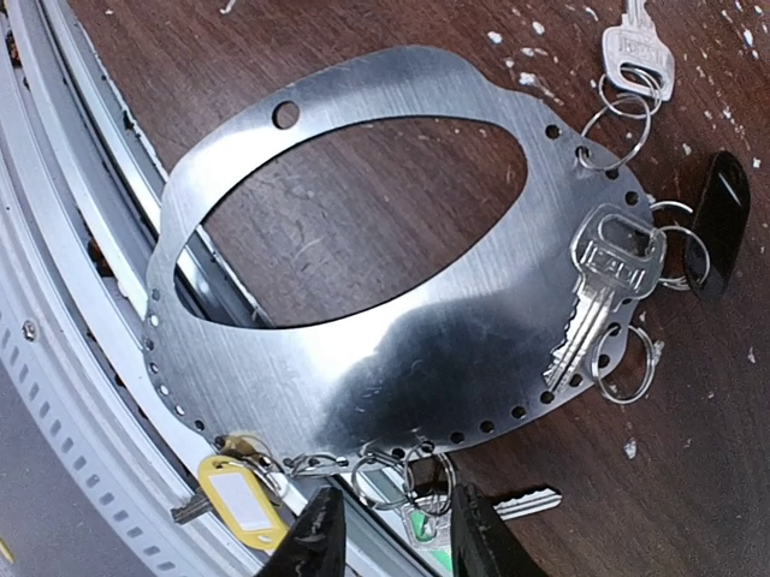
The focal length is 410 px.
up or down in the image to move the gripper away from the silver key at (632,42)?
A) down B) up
A
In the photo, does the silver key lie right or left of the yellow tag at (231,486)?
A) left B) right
B
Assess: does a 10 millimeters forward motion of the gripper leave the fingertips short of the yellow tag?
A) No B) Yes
B
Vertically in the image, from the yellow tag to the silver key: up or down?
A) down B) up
B
